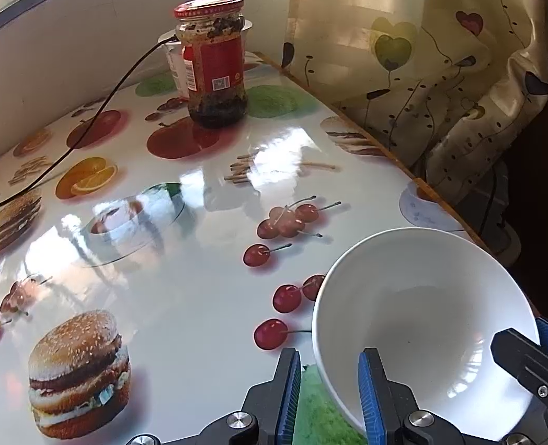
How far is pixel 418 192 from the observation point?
252mm

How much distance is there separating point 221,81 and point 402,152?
27.5cm

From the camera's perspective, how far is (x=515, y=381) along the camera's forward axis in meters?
0.104

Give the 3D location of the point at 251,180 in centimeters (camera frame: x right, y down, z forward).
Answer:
(-1.9, -3.5, 27.0)

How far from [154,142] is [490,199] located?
577 millimetres

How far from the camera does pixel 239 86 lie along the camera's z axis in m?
0.313

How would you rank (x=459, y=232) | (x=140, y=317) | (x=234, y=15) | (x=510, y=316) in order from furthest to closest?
1. (x=234, y=15)
2. (x=459, y=232)
3. (x=140, y=317)
4. (x=510, y=316)

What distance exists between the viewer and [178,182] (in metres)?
0.277

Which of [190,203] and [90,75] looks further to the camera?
[90,75]

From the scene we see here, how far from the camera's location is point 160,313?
195 mm

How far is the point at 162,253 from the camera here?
8.93 inches

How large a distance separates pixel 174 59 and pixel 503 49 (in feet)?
1.532

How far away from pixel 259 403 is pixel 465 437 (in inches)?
2.36

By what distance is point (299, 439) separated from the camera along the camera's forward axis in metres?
0.140

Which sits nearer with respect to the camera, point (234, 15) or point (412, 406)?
point (412, 406)

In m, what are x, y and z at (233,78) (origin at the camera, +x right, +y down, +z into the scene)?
(-0.044, -0.145, 0.300)

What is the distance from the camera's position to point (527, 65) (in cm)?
30.9

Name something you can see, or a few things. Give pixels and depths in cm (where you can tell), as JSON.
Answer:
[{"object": "black cable", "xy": [77, 142]}, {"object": "curtain", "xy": [433, 57], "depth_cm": 37.1}, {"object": "red-lidded jar", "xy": [214, 62], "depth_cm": 27.8}, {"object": "white bowl", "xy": [425, 324], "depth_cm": 14.5}]
